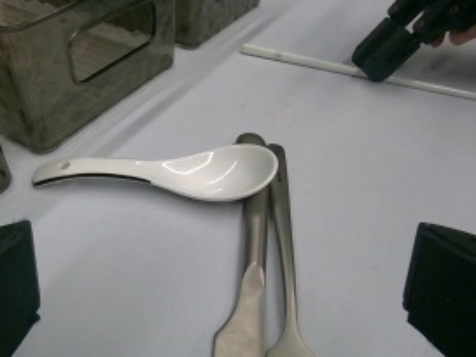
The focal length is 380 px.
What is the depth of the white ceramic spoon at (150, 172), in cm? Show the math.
Real size ≈ 13.4 cm
Opposite edges: (35, 172), (275, 172)
Apparent size = 275 - 35 = 240 px
Depth = focal length × real size / apparent size = 380 × 13.4 / 240 = 21.2 cm
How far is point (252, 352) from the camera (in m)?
0.155
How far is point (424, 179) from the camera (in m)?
0.235
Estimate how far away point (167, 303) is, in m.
0.169
